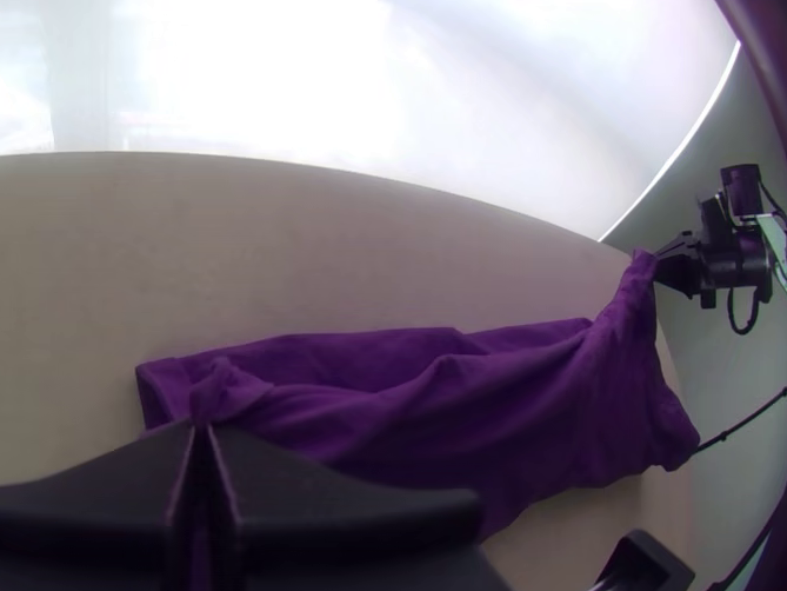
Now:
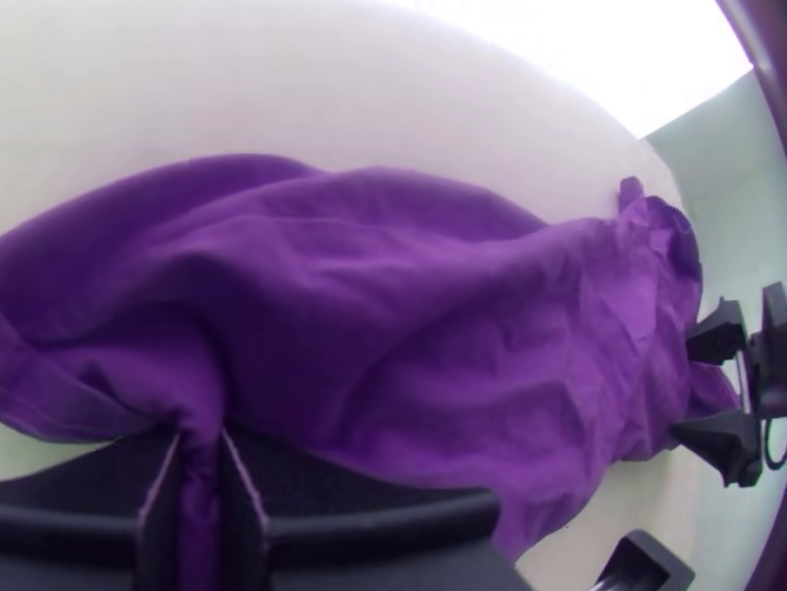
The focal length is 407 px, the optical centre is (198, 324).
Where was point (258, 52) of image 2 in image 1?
[312, 238]
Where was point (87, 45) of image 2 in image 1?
[212, 225]
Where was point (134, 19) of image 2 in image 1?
[238, 209]
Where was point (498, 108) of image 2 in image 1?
[461, 257]
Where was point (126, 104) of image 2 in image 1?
[243, 270]
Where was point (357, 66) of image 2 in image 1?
[369, 243]
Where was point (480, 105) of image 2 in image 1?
[448, 257]
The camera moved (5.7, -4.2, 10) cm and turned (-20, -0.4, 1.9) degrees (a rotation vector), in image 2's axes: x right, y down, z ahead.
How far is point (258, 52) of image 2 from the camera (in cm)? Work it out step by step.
Same point in image 1: (312, 238)
Lens distortion: too large to triangulate
Depth by eye ≈ 15.3 cm
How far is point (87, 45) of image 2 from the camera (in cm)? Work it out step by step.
Same point in image 1: (212, 225)
Lens distortion: too large to triangulate
Depth by eye ≈ 14.4 cm
